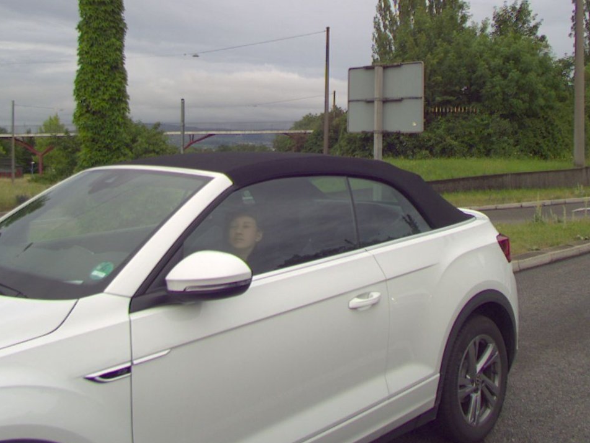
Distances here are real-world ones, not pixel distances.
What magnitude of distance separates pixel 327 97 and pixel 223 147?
40.0 metres

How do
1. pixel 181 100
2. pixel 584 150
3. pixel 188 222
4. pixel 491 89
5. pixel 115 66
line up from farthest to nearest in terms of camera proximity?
1. pixel 491 89
2. pixel 584 150
3. pixel 181 100
4. pixel 115 66
5. pixel 188 222

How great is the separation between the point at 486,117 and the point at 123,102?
78.3 feet

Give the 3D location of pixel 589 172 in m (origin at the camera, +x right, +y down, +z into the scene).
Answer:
(13.33, -2.21, 28.53)

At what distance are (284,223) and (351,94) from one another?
11.0 m

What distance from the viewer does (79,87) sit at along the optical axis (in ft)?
45.6

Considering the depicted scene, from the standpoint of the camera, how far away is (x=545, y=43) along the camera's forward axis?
3579 centimetres

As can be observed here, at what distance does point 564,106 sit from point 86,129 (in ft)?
92.9

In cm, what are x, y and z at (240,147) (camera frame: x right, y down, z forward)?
(-28, -36, 310)

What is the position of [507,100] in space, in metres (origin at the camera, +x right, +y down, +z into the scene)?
(11.34, -6.22, 32.94)

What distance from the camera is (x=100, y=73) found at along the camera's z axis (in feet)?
44.6

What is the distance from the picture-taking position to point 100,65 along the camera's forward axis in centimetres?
1363

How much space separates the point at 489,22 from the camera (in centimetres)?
4142

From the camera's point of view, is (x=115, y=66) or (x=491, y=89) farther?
(x=491, y=89)

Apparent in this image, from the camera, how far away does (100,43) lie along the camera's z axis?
13.6 metres

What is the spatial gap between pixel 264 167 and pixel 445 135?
3148cm

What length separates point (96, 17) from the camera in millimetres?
13485

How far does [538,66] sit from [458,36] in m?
4.68

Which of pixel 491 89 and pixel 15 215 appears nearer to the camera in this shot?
pixel 15 215

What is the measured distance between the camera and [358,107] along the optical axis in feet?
47.7

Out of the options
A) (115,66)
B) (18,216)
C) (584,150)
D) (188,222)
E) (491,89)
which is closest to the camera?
(18,216)

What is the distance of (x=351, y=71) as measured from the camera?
14.5 m
